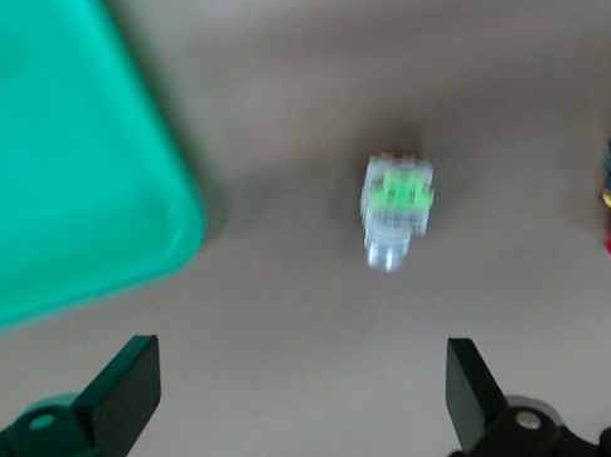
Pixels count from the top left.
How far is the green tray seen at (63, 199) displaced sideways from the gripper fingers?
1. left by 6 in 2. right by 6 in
1

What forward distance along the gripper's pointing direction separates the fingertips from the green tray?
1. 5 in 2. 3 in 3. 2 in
1

